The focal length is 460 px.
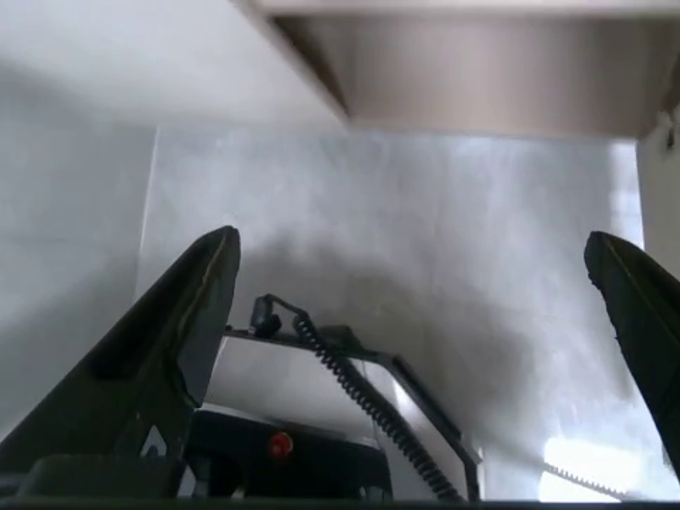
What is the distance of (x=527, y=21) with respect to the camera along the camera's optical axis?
566 millimetres

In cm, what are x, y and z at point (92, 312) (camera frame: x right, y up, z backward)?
(-42.4, -9.9, -83.7)

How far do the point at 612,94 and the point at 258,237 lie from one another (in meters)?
0.58

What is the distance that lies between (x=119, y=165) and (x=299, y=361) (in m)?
0.52

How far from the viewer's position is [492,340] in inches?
27.23

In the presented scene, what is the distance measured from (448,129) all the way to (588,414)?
18.05 inches

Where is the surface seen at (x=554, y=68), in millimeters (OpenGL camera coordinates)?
(272, 237, -557)

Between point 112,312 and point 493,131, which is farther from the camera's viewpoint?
point 112,312

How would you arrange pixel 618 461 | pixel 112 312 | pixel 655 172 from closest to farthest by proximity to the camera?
pixel 655 172 → pixel 618 461 → pixel 112 312

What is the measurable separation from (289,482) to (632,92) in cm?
61.5

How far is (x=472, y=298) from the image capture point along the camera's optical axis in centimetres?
70.4

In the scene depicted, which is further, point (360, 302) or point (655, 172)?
point (360, 302)

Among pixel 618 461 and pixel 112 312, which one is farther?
pixel 112 312

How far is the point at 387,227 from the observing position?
0.75 m

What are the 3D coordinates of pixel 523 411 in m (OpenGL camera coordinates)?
(0.278, -0.237, -0.672)

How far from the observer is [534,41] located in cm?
56.4

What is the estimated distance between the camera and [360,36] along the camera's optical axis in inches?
24.95

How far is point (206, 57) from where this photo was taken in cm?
45.9

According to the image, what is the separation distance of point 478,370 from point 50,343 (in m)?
0.68

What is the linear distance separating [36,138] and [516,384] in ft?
2.58

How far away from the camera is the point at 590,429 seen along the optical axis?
0.64 m

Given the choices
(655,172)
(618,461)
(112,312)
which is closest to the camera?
(655,172)

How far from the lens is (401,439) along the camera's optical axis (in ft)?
1.61
